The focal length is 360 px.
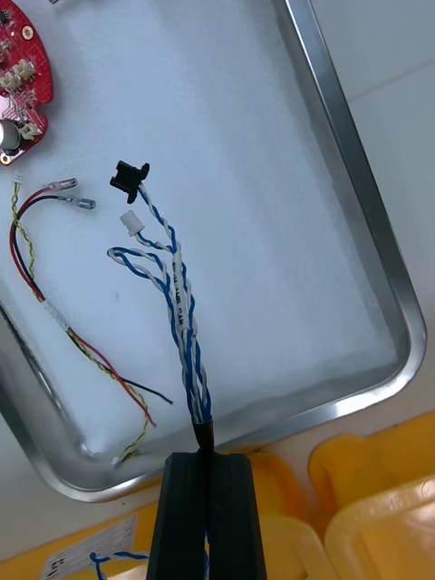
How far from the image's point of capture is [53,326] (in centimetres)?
23.9

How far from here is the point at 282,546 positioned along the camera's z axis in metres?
0.191

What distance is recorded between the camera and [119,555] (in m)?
0.225

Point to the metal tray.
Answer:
(363,208)

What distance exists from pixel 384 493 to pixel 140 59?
0.905 ft

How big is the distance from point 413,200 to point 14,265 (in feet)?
0.843

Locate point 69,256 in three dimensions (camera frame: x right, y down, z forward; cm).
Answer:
(-9.0, -2.1, 23.0)

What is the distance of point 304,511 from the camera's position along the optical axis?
23.5cm

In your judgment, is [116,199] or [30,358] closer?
[116,199]

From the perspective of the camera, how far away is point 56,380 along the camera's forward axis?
0.806 feet

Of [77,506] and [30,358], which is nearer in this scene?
[30,358]

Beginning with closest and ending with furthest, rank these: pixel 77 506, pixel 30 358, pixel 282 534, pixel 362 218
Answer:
pixel 282 534 → pixel 362 218 → pixel 30 358 → pixel 77 506

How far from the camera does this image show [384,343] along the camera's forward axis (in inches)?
9.17

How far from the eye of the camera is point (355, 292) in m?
0.228

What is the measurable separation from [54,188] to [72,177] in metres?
0.013

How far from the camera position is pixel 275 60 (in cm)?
20.5

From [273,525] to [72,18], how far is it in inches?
11.94

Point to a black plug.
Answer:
[129, 175]

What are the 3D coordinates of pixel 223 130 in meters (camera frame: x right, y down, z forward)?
(0.008, -0.094, 0.212)
